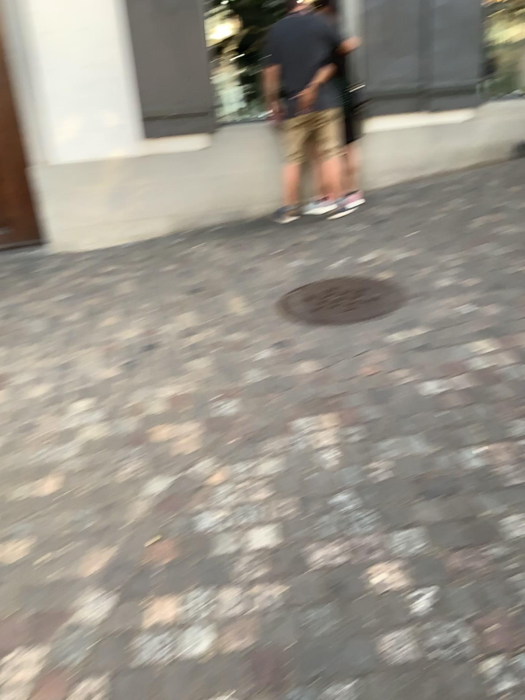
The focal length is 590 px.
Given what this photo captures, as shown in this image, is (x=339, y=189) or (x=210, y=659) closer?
(x=210, y=659)

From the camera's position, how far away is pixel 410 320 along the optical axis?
3002 millimetres

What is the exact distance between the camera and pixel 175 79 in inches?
181

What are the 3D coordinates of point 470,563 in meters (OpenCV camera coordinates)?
(0.58, 0.60, 1.64)

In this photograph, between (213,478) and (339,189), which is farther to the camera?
(339,189)

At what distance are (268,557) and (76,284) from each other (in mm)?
2861

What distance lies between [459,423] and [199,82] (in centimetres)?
370

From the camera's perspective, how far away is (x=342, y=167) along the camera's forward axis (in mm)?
4848

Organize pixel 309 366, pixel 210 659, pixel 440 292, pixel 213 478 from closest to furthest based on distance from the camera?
pixel 210 659 < pixel 213 478 < pixel 309 366 < pixel 440 292

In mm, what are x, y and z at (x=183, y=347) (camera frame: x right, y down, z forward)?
(-412, -4, 3000)

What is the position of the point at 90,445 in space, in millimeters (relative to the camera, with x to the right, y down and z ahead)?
(-674, 380, 2277)

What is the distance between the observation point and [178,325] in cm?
324

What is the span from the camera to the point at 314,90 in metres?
4.56

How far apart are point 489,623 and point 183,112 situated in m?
4.33

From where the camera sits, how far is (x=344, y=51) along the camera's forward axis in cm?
467

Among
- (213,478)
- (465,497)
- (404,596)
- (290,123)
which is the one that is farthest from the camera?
(290,123)

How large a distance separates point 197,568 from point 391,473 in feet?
2.40

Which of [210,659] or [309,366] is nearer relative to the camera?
[210,659]

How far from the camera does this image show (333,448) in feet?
7.07

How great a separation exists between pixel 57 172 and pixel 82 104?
1.81 ft

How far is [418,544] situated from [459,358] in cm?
113

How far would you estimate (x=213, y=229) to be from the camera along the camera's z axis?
4.97 meters

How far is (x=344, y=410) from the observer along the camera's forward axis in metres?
2.37
